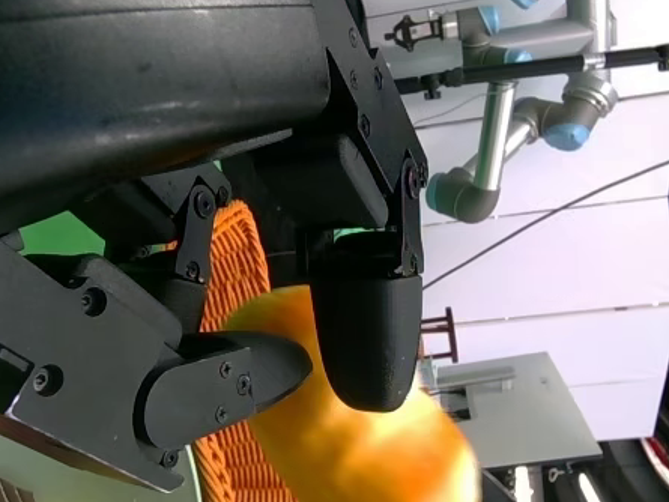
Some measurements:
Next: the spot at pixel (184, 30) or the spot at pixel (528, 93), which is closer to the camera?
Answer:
the spot at pixel (184, 30)
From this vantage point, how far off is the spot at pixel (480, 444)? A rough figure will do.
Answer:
approximately 1.4 m
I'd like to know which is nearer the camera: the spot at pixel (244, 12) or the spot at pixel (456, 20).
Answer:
the spot at pixel (244, 12)
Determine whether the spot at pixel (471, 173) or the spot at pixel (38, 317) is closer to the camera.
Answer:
the spot at pixel (38, 317)
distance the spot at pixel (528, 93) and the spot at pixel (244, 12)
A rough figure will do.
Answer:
approximately 1.9 m
